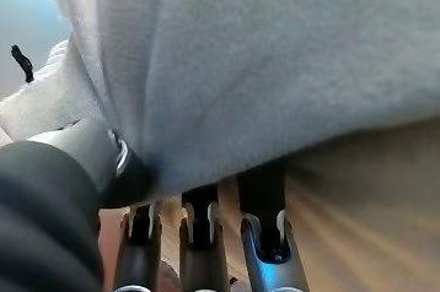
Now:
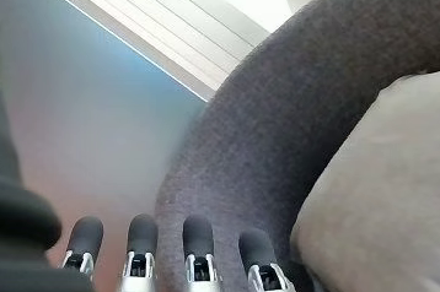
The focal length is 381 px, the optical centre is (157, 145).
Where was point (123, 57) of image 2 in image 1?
[15, 0]
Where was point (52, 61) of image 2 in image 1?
out of view
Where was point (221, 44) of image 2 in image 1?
out of view
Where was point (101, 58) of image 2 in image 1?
out of view
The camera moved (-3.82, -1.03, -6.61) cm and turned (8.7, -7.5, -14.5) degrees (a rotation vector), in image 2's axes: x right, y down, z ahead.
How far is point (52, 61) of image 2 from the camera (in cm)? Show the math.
In image 1: out of view, so can't triangulate
Depth ~ 106.3 cm
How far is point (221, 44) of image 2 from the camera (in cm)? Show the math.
In image 1: out of view, so can't triangulate
Depth ~ 122.1 cm
